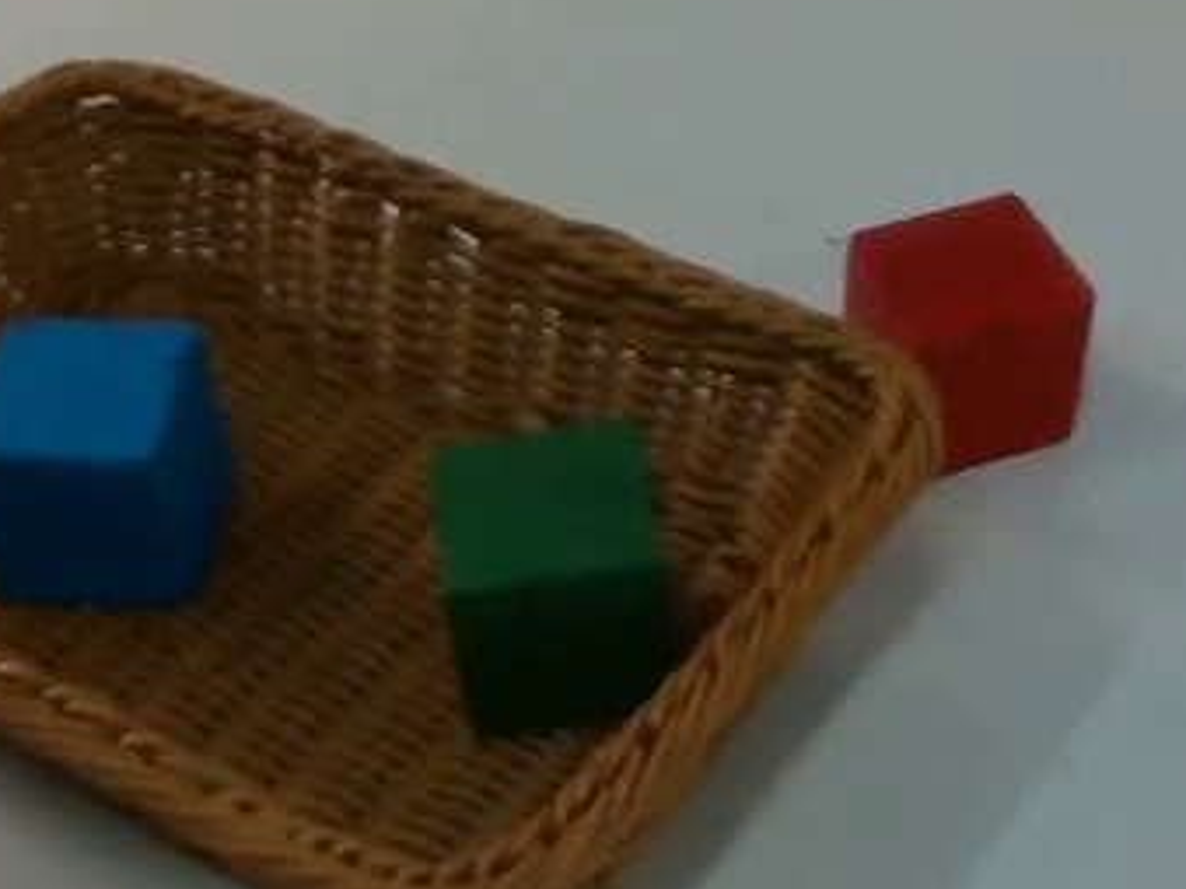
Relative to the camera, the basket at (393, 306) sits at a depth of 22.7 in.
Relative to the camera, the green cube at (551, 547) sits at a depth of 18.5 in.
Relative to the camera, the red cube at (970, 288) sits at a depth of 21.5 in.
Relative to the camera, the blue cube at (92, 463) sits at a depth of 19.7 in.
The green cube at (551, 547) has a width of 1.9 in.
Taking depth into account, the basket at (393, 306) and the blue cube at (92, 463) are 4.3 in apart.
